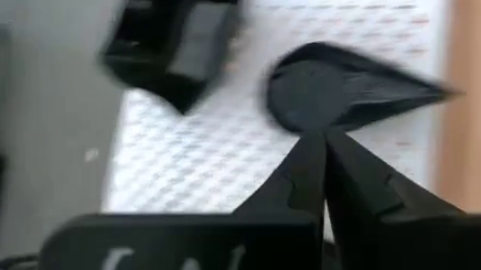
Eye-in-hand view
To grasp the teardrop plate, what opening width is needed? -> 3.7 cm.
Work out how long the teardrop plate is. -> 7.7 cm.
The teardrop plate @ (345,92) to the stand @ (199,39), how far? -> 9.1 cm.
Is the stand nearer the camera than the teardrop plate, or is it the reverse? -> The teardrop plate.
